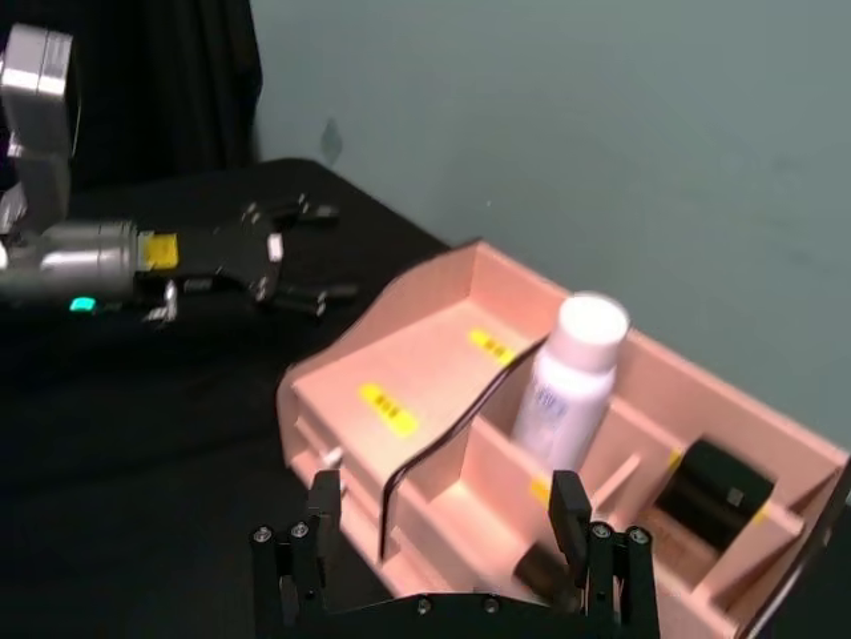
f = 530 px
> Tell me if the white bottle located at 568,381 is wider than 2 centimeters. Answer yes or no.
yes
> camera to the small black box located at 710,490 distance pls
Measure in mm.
Depth: 241 millimeters.
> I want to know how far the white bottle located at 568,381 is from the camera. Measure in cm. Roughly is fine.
It's about 27 centimeters away.
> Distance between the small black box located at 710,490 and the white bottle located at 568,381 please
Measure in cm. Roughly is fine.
Close to 8 centimeters.
